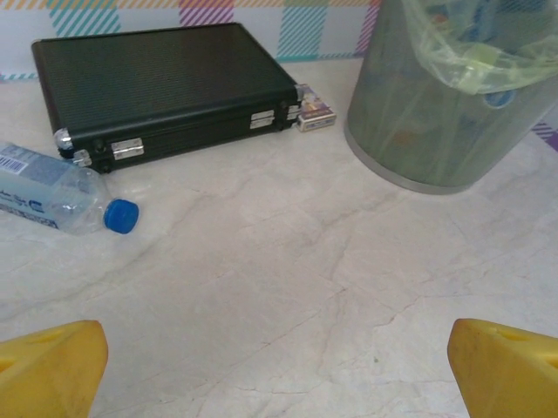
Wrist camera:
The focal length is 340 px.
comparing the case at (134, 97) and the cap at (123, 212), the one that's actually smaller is the cap.
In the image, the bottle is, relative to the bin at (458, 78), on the left.
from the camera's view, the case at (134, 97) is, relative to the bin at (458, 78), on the left.
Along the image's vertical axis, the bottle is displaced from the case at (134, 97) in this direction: down.
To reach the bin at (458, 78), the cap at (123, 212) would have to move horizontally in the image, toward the right.
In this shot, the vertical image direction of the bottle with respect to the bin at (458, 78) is down.
